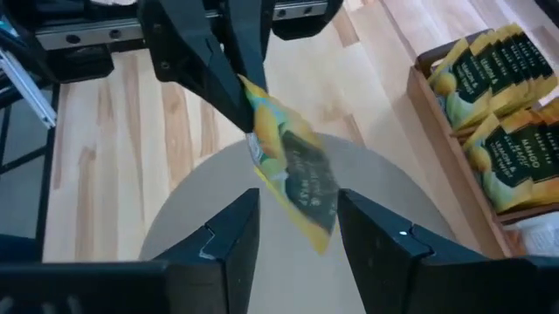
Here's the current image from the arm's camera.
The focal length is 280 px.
The picture puts point 276,115 at a depth of 124 millimetres.
The distance from the camera to point 84,89 is 528 millimetres.
The estimated depth of point 496,232 from the camera is 220 millimetres.
A string stretched from point 34,212 to point 276,115 would measure 533 millimetres.
Point 379,95 appears at a camera distance of 339 millimetres.
distance from point 496,232 to point 379,95 is roughly 185 millimetres
